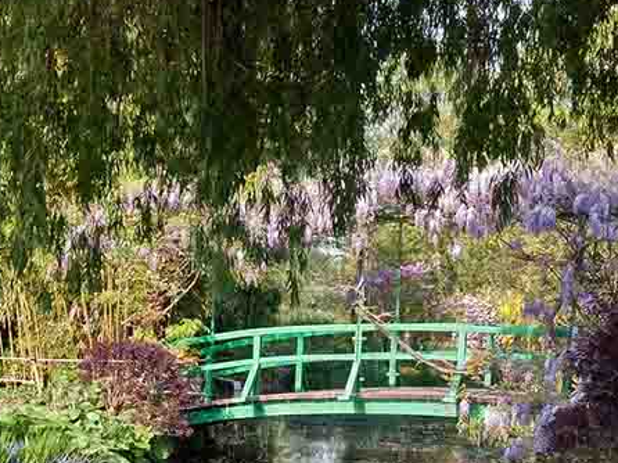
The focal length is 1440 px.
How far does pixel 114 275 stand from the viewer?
12.9 metres

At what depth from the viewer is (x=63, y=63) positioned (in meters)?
4.04

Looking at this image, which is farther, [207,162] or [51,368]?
[51,368]

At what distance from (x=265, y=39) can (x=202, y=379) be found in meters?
9.24

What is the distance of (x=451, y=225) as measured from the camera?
11.7m

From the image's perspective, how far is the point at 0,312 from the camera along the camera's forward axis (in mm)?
13180

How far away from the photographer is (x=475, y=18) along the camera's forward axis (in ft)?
14.7

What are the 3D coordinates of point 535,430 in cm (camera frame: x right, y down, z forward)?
(149, 131, 950)

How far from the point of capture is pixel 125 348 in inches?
463

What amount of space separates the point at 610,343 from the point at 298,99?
6.96 feet

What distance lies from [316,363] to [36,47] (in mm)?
12953

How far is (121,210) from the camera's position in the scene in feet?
14.3

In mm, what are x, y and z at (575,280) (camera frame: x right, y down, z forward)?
(1757, 328, 9581)

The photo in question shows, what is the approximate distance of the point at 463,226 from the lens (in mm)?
10866

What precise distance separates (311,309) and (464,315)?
3166 mm

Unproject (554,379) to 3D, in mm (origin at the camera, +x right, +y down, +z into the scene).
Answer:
(1677, 1009, 9857)

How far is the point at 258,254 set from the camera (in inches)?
179

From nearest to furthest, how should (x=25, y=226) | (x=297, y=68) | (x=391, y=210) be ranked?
(x=25, y=226)
(x=297, y=68)
(x=391, y=210)

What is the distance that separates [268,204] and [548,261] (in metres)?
6.19

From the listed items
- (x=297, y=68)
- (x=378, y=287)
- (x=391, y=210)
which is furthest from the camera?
(x=378, y=287)

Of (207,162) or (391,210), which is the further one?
(391,210)

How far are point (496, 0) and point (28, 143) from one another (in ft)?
5.16

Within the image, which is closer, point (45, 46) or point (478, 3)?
point (45, 46)
